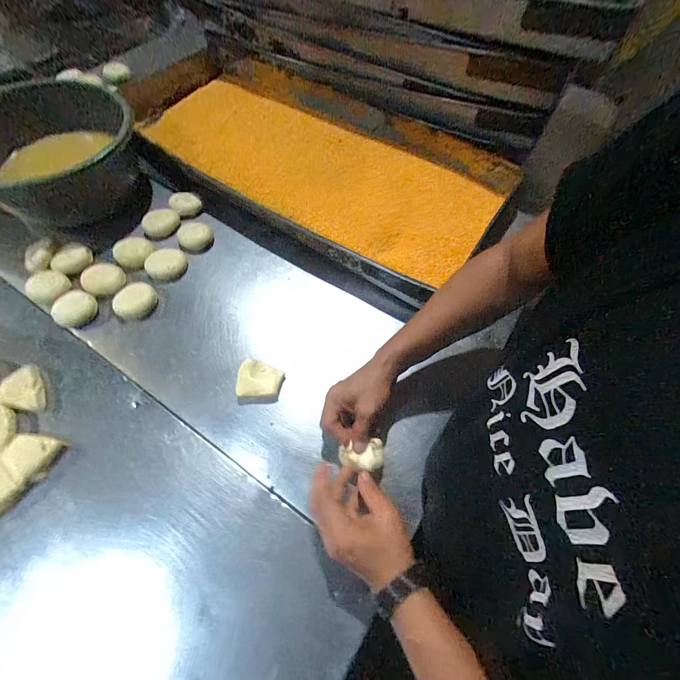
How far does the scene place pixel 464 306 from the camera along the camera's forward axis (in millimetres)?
370

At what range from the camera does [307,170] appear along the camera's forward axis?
2.115 ft

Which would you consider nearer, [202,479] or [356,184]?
[202,479]

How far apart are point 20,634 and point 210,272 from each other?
19.86 inches

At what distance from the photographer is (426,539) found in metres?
0.356

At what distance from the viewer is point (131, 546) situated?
0.385 meters

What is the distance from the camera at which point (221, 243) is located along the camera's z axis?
0.580m

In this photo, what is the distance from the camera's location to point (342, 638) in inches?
13.94

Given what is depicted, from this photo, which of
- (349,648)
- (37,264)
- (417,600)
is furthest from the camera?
(37,264)

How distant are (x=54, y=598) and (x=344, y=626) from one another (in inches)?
13.06

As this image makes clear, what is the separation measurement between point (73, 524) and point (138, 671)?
0.176 m

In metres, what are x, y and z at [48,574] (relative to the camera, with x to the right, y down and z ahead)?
(-0.339, 0.273, 0.372)

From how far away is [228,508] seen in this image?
403 mm

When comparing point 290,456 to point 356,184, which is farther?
point 356,184

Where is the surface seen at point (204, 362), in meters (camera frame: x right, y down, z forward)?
(-0.207, 0.035, 0.488)

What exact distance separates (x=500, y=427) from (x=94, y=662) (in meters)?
0.486

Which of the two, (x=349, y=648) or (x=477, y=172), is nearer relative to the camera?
(x=349, y=648)

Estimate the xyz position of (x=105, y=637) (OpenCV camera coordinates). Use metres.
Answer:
(-0.259, 0.327, 0.353)

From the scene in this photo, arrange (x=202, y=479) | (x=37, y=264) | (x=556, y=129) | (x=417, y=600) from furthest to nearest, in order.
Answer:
(x=556, y=129), (x=37, y=264), (x=202, y=479), (x=417, y=600)

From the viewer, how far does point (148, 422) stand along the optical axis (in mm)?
451

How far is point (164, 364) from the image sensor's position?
48.6 cm

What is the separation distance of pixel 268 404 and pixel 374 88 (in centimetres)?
66.1

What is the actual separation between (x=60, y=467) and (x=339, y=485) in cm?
36.3
